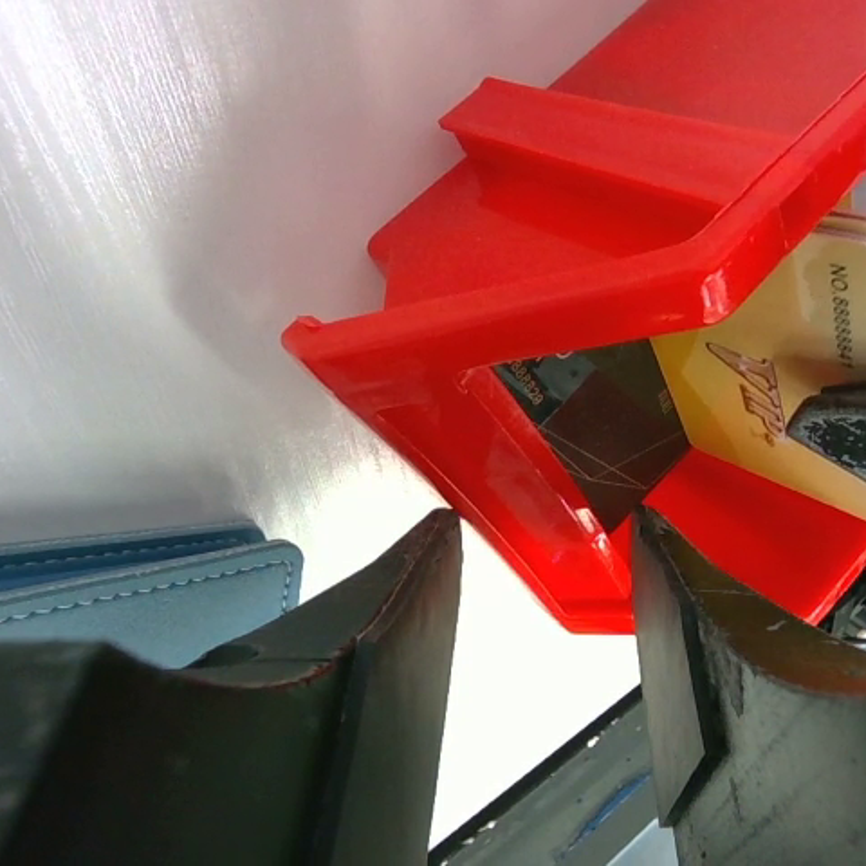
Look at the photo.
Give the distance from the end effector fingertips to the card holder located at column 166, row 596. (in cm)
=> 7.3 cm
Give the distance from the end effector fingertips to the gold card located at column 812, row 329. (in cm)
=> 6.5 cm
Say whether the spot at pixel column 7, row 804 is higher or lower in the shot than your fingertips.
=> lower
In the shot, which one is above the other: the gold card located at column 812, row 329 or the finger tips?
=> the gold card located at column 812, row 329
